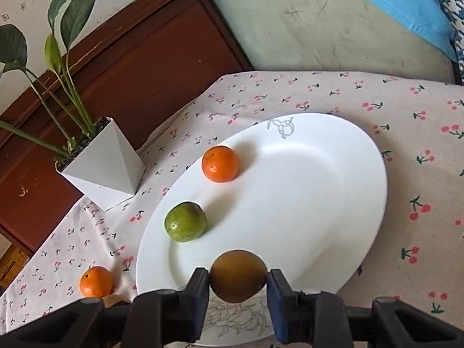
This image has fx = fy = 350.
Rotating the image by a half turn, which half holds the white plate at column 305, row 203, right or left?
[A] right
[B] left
[B] left

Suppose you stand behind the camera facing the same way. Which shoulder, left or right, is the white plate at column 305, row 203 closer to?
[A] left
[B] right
[B] right

